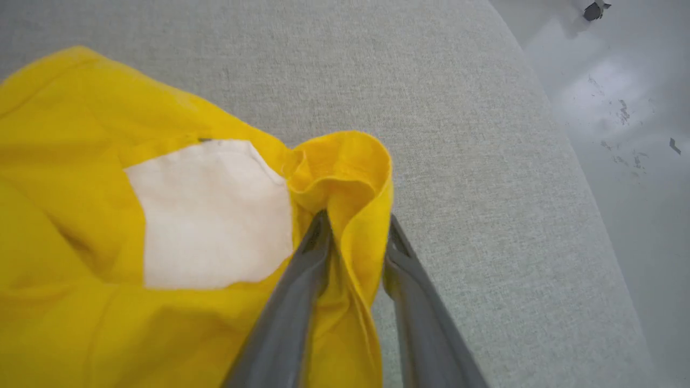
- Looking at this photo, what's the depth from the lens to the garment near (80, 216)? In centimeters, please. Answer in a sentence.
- The garment near (80, 216) appears at a camera distance of 10 cm.
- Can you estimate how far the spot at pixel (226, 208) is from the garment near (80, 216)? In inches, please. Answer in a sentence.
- Measured in 3D, the distance from the garment near (80, 216) to the spot at pixel (226, 208) is 2 in.
